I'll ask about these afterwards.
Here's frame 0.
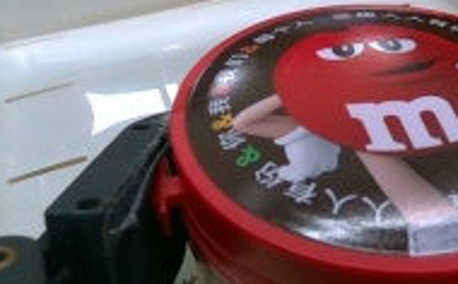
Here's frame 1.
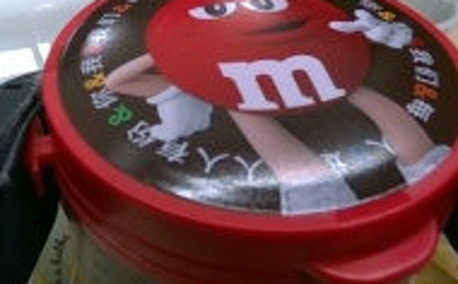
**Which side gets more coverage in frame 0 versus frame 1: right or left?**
left

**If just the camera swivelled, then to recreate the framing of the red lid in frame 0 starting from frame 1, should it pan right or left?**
left

